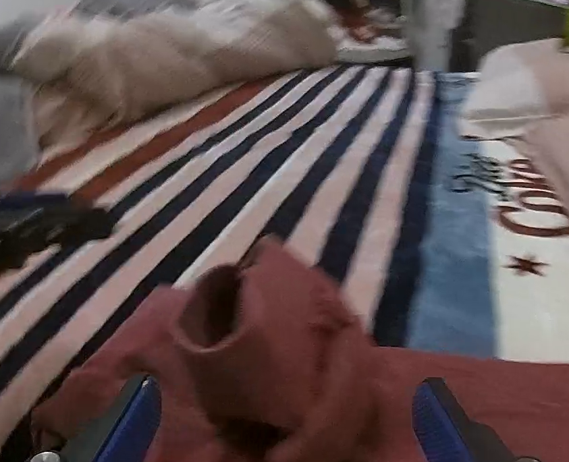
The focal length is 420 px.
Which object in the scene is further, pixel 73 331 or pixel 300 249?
pixel 300 249

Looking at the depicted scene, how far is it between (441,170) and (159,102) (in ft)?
1.940

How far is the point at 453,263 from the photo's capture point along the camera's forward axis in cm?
34.9

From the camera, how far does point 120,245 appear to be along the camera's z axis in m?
0.410

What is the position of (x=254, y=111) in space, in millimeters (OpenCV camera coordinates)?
(-61, -242, 815)

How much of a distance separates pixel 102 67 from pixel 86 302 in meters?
0.555

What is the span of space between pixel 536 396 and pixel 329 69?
110.4 centimetres

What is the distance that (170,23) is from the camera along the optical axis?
0.822m

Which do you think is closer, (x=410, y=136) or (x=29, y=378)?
(x=29, y=378)

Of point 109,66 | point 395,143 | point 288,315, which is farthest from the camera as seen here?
point 109,66

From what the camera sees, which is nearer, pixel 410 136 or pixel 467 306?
pixel 467 306

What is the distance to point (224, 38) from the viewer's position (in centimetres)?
90.0

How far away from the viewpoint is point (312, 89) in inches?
36.87

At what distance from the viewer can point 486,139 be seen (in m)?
0.611

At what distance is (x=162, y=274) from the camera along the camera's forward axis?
36.3 centimetres

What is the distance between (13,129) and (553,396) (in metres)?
0.824

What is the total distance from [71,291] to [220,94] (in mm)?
709

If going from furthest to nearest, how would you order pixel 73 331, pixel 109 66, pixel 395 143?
pixel 109 66
pixel 395 143
pixel 73 331

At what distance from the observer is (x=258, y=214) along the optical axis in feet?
1.466

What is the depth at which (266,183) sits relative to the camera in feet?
1.686

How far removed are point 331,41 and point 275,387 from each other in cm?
114.6

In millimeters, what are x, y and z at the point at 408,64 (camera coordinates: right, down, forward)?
(576, -790, 1777)

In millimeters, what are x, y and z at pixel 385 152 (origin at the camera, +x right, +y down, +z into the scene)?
(145, -116, 585)
